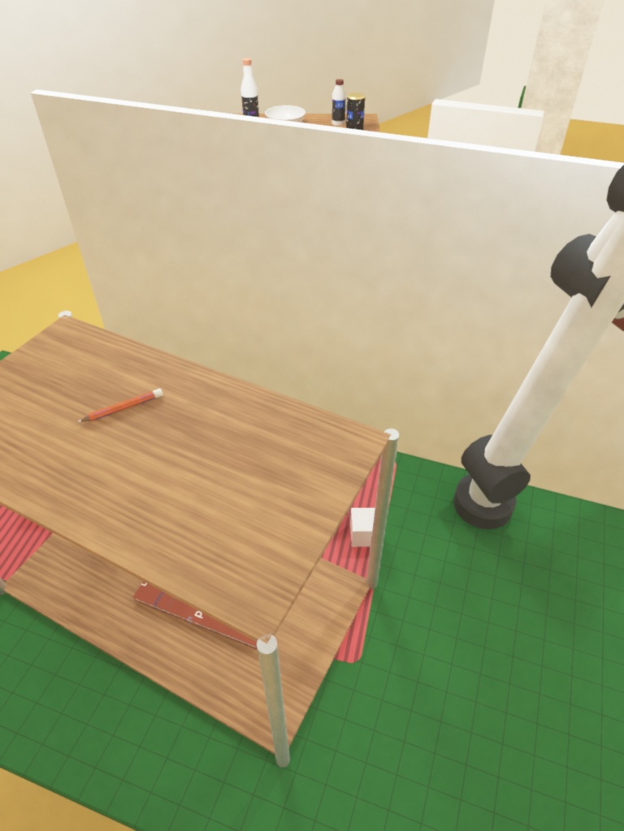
<question>From where the camera stands, is the pencil near x=122, y=406 or the point at x=101, y=579 closer?</question>
<answer>The pencil near x=122, y=406 is closer.</answer>
<question>From where the camera stands, is the block near x=361, y=527 or the point at x=83, y=92 closer?</question>
<answer>The block near x=361, y=527 is closer.</answer>
<question>From where the camera stands, is the point at x=345, y=619 or the point at x=283, y=742 closer?</question>
<answer>The point at x=283, y=742 is closer.</answer>
<question>From where the camera stands, is the point at x=348, y=608 or the point at x=249, y=170 closer?</question>
<answer>The point at x=348, y=608 is closer.</answer>
<question>Depth reading at the point at x=16, y=301?</question>
<answer>Looks like 2763 mm.</answer>
